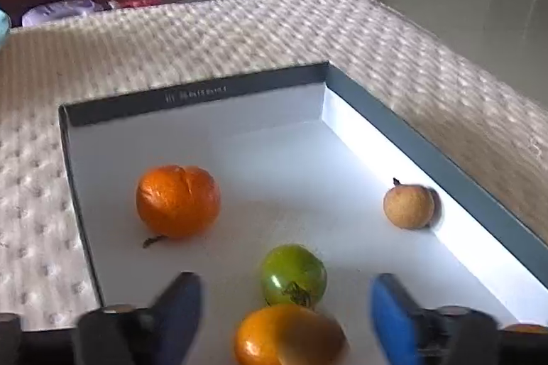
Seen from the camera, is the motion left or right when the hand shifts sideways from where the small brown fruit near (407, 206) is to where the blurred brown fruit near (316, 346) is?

left

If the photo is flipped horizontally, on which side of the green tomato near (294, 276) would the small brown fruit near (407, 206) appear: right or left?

left

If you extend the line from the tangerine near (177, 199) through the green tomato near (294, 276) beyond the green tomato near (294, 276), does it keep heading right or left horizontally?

right

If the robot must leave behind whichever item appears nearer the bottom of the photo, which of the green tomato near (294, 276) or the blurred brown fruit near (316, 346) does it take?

the green tomato

